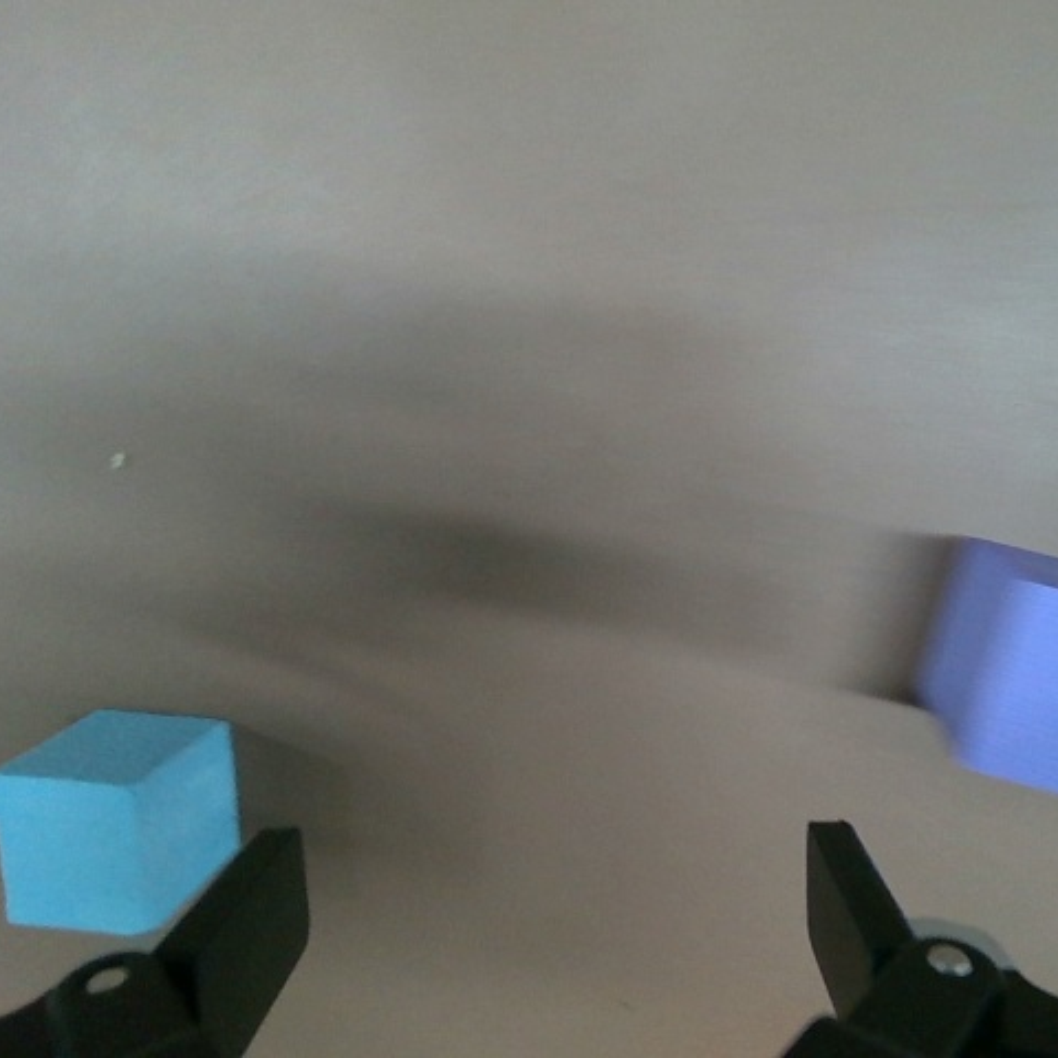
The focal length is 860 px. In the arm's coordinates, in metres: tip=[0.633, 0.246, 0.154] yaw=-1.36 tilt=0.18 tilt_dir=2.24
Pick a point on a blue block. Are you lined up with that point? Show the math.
Blue block: at (115, 825)
Spot straight below the gripper: (649, 612)
Error right in the image ≈ -0.186 m
Error up in the image ≈ -0.071 m
Image right, in the arm's axes = (cos(yaw), sin(yaw)) = (cos(-1.36), sin(-1.36)) = (0.209, -0.978)
Image up, in the arm's axes = (-sin(yaw), cos(yaw)) = (0.978, 0.209)
Move = error right × image right + error up × image up = -0.186 × (0.209, -0.978) + (-0.071) × (0.978, 0.209) = (-0.108, 0.167) m
Goal = tip + move = (0.633, 0.246) + (-0.108, 0.167) = (0.525, 0.413) m
Distance to move = √((-0.108)² + 0.167²) = 0.199 m
Lined up (within 0.02 m)? 0.199 ≥ 0.02, so no
